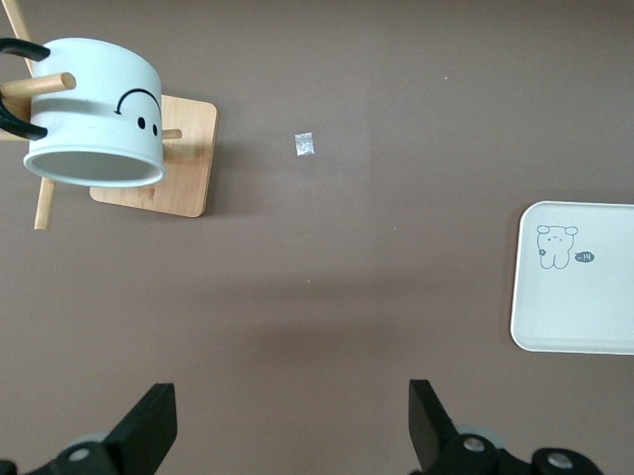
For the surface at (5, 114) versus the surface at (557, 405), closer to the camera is the surface at (5, 114).
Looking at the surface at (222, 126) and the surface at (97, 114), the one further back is the surface at (222, 126).
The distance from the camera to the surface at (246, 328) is 58.1 centimeters.
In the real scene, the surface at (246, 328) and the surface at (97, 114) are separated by 38.0 centimeters, point to point.
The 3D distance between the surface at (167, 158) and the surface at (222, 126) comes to 8.8 centimeters.
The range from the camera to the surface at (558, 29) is 54.2 centimeters.
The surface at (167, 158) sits 55.5 centimeters from the camera.
